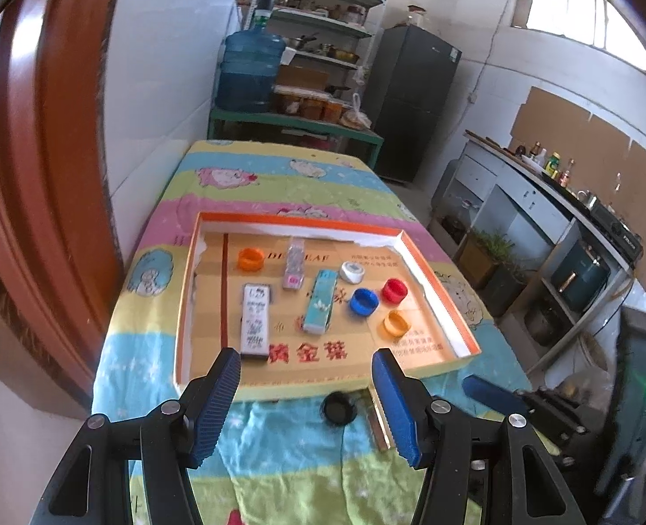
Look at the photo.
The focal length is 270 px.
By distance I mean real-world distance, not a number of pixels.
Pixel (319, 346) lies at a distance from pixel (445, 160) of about 2.462 meters.
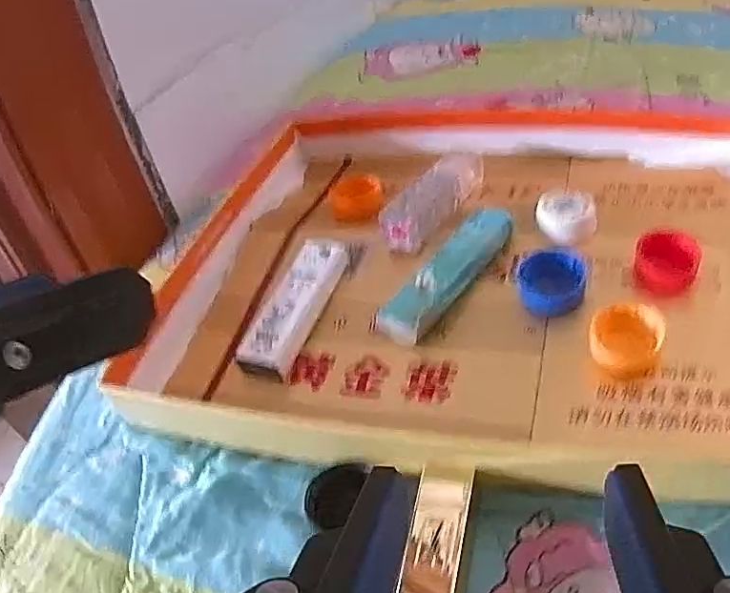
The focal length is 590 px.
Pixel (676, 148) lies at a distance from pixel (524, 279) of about 0.146 meters.
